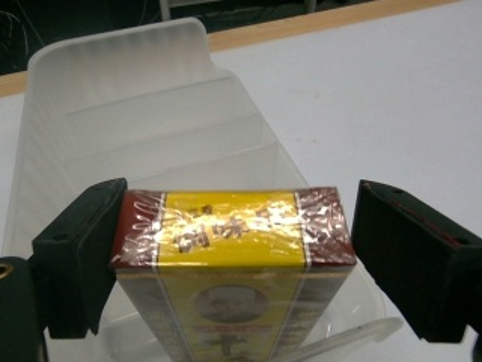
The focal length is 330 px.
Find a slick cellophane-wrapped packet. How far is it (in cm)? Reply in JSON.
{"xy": [232, 263], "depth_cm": 8.7}
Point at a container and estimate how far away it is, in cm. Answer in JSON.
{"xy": [139, 115], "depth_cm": 24.3}
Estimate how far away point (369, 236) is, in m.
0.091
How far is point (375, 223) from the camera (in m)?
0.088
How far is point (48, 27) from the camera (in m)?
1.450
